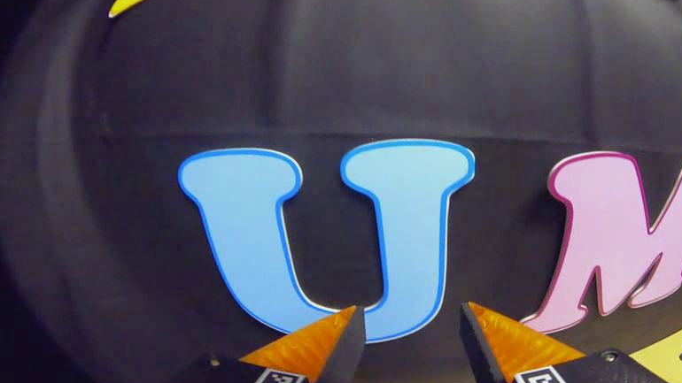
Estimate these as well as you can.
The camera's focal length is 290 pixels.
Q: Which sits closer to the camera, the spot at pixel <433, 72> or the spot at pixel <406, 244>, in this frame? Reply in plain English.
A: The closer one is the spot at pixel <433, 72>.
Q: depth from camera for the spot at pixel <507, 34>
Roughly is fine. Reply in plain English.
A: It's roughly 22cm from the lens.
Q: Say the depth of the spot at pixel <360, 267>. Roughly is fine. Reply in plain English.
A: The camera is 32cm from the spot at pixel <360, 267>.
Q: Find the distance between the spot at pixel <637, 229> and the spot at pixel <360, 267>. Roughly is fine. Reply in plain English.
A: It comes to 37cm.
